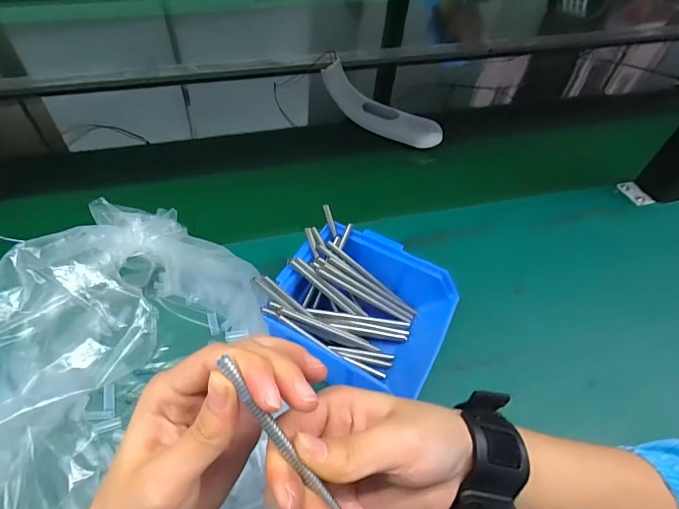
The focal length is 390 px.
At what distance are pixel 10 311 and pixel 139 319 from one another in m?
0.082

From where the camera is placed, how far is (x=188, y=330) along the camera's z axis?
1.158 feet

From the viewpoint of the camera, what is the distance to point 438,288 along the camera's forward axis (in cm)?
35.9

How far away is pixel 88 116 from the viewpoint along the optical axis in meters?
1.522

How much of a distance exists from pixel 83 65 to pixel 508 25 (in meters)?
1.632

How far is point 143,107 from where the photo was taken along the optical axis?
63.12 inches

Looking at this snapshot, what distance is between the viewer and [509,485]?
220 mm

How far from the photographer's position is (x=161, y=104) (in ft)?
5.298

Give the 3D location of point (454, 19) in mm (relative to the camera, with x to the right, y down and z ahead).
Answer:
(495, -1024, 1767)

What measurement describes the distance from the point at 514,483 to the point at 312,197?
1.228 m

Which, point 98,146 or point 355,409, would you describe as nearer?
point 355,409

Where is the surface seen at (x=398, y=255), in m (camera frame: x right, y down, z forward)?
(0.052, 0.001, 0.360)

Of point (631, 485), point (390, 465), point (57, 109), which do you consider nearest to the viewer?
point (390, 465)

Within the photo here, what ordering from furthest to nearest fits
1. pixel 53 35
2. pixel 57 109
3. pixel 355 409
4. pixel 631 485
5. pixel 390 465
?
pixel 57 109 → pixel 53 35 → pixel 631 485 → pixel 355 409 → pixel 390 465

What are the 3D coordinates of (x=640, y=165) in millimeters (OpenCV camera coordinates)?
(389, -115, 545)

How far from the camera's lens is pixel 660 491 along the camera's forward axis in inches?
9.12

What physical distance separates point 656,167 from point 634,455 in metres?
0.420

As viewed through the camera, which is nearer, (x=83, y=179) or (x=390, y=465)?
(x=390, y=465)

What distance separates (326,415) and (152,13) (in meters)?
1.700

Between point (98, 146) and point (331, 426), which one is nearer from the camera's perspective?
point (331, 426)

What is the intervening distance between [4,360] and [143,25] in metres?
1.538

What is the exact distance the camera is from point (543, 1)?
4.725ft

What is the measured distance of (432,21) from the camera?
6.108 ft
